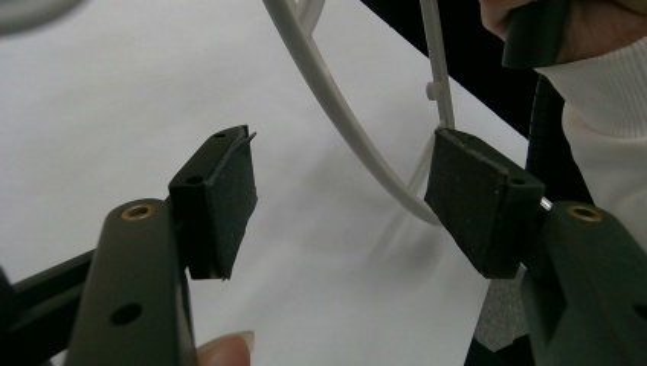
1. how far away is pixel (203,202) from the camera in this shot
Roughly 7.4 centimetres.
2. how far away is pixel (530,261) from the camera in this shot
Roughly 7.8 centimetres.
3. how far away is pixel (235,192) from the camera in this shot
Roughly 9.3 centimetres.
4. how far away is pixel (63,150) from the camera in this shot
Roughly 19.4 centimetres.
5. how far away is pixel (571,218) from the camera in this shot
Roughly 7.1 centimetres.
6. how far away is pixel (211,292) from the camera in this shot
Roughly 18.6 centimetres.
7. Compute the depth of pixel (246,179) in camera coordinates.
Roughly 10.4 centimetres.
